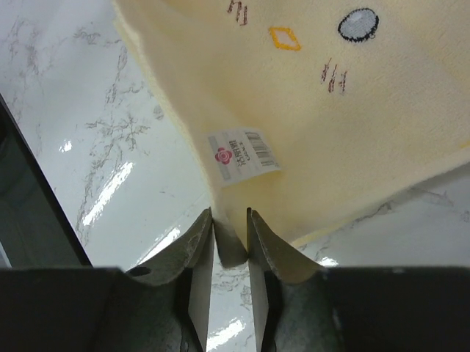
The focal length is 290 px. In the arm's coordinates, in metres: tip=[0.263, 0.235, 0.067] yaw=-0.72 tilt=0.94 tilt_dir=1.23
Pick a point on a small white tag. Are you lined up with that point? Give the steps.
Small white tag: pixel (244, 157)
Spot straight below the gripper: (229, 216)
Error right in the image ≈ 0.003 m
Error up in the image ≈ 0.031 m
Image right, in the arm's axes = (cos(yaw), sin(yaw)) = (cos(-0.72), sin(-0.72)) = (0.752, -0.659)
Image up, in the arm's axes = (-sin(yaw), cos(yaw)) = (0.659, 0.752)
Move = error right * image right + error up * image up = 0.003 * (0.752, -0.659) + 0.031 * (0.659, 0.752) = (0.023, 0.021) m
New position = tip + move = (0.263, 0.235) + (0.023, 0.021) = (0.286, 0.256) m
Distance to move = sqrt(0.023^2 + 0.021^2) = 0.031 m
Lined up (within 0.02 m)? 0.031 >= 0.02, so no
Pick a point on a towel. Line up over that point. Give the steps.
Towel: pixel (340, 95)
Spot straight below the gripper: (229, 216)
Error right in the image ≈ 0.050 m
Error up in the image ≈ 0.066 m
Image right, in the arm's axes = (cos(yaw), sin(yaw)) = (cos(-0.72), sin(-0.72)) = (0.752, -0.659)
Image up, in the arm's axes = (-sin(yaw), cos(yaw)) = (0.659, 0.752)
Move = error right * image right + error up * image up = 0.050 * (0.752, -0.659) + 0.066 * (0.659, 0.752) = (0.081, 0.017) m
New position = tip + move = (0.263, 0.235) + (0.081, 0.017) = (0.344, 0.252) m
Distance to move = sqrt(0.081^2 + 0.017^2) = 0.083 m
Already lined up (within 0.02 m)? 0.083 >= 0.02, so no
